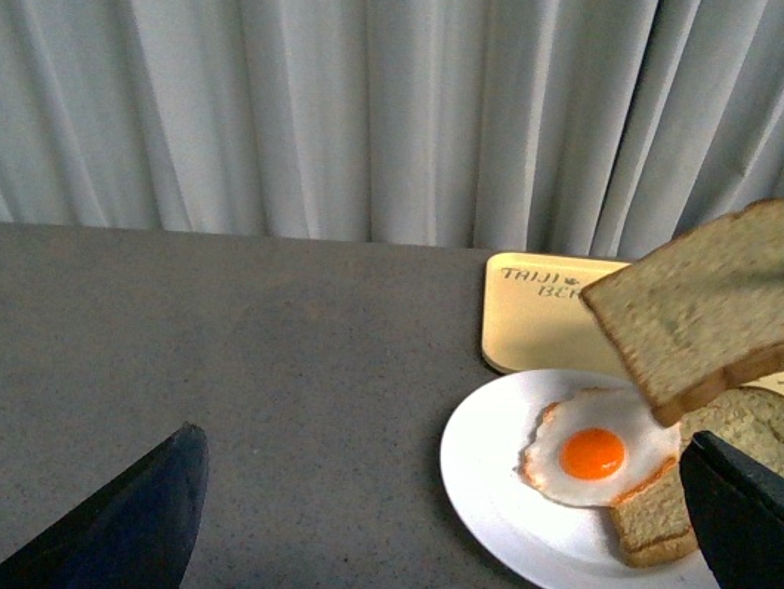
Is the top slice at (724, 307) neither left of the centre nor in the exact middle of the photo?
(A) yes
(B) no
A
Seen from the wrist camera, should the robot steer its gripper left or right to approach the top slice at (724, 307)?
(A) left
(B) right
B
